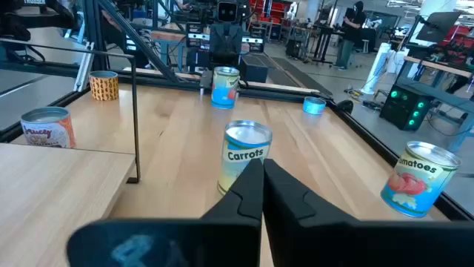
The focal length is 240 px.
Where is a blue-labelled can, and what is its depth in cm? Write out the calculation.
Pixel: (226, 77)
Edges: (223, 108), (227, 67)
Apparent span = sqrt((227 - 223)**2 + (108 - 67)**2) = 41 px
True span ~ 10.8 cm
Depth = focal length * true span / apparent span = 240 * 10.8 / 41 = 63.2 cm
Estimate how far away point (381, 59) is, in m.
4.29
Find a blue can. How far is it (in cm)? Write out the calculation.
Pixel: (315, 104)
Edges: (303, 103), (323, 108)
Apparent span = sqrt((323 - 303)**2 + (108 - 103)**2) = 21 px
True span ~ 6.0 cm
Depth = focal length * true span / apparent span = 240 * 6.0 / 21 = 68.6 cm
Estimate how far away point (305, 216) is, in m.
0.06
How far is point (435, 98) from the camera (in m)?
3.01
